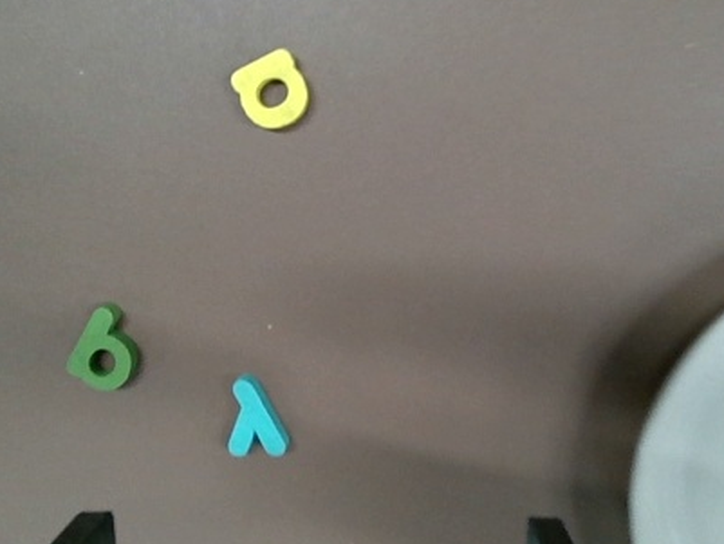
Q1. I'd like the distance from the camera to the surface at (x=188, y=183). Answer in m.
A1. 0.272

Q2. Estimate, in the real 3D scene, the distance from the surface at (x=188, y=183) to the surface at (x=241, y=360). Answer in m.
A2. 0.074

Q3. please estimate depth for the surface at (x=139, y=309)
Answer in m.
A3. 0.284

